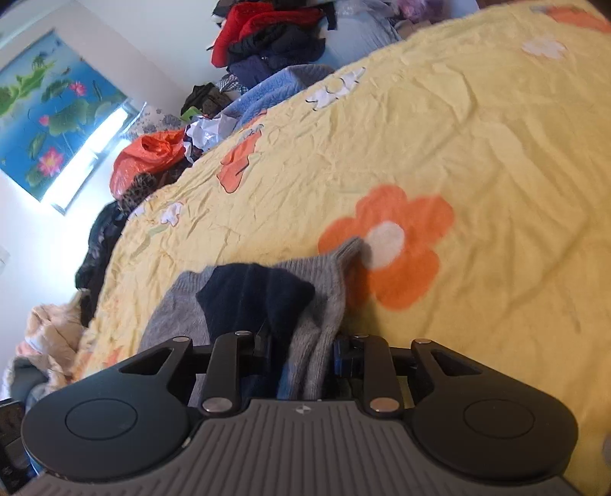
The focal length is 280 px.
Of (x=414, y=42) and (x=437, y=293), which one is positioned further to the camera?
(x=414, y=42)

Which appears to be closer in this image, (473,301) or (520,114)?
(473,301)

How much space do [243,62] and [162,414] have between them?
1.643 meters

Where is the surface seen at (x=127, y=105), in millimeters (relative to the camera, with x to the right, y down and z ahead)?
(-1552, -1342, 1926)

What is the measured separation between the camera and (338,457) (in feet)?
0.139

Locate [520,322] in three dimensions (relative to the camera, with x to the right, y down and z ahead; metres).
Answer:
(0.098, 0.030, 0.096)

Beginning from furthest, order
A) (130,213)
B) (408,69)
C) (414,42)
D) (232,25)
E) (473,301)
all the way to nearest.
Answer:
(232,25), (130,213), (414,42), (408,69), (473,301)

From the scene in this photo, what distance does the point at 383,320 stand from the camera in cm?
14.7

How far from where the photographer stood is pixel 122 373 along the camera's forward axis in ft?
0.198

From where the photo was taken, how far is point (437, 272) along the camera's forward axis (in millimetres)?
140

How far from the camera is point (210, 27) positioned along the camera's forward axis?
5.554 ft

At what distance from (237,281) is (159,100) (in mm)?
2801

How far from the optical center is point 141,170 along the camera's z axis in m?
0.836

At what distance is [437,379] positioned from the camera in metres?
0.063

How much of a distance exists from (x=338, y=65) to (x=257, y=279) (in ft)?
5.066

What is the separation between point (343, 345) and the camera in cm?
9.3

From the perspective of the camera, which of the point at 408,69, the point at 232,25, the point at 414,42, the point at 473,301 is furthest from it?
the point at 232,25

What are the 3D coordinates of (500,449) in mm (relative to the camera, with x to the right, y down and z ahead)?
(40, 39, 36)

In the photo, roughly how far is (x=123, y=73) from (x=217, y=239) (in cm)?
275.5

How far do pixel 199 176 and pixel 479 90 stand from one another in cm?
51.1

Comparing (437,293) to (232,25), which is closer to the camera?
(437,293)

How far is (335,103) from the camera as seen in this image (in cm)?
32.8

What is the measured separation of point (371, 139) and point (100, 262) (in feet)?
2.514
